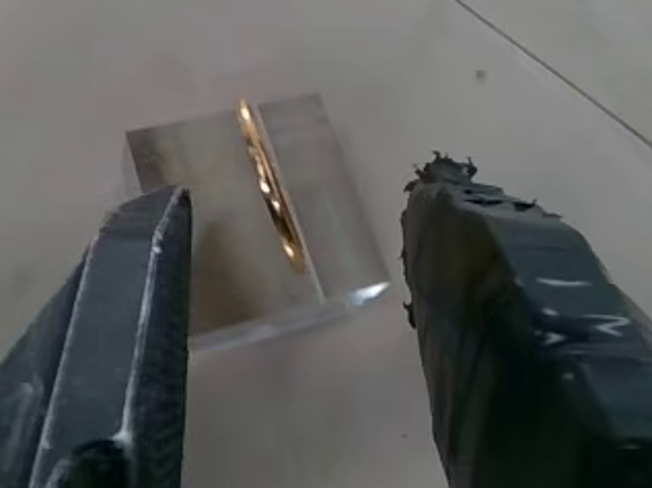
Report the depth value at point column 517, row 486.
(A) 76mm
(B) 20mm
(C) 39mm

A

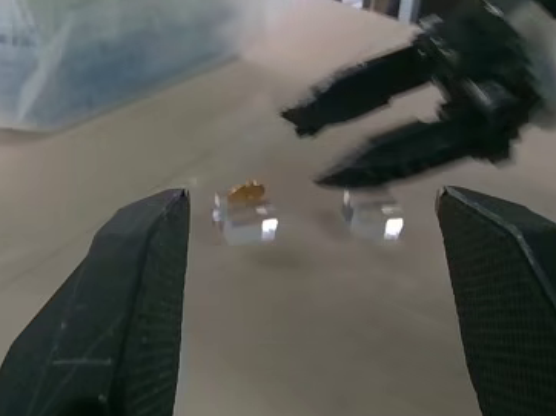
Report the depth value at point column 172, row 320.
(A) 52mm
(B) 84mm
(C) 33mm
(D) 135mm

B

